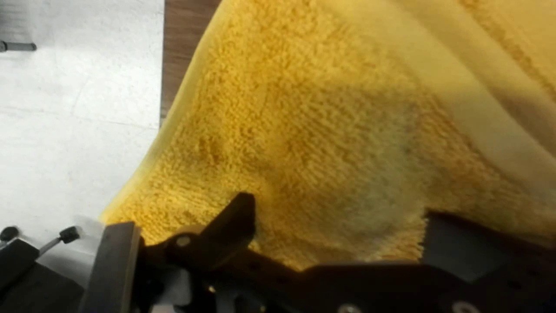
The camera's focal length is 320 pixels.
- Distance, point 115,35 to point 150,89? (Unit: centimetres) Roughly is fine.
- 18cm
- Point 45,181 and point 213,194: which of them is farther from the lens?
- point 45,181
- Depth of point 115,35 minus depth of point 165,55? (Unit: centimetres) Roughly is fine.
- 78cm
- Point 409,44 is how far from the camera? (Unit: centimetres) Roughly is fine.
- 12cm
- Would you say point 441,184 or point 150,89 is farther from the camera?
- point 150,89
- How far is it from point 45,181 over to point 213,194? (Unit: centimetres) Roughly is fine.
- 133cm
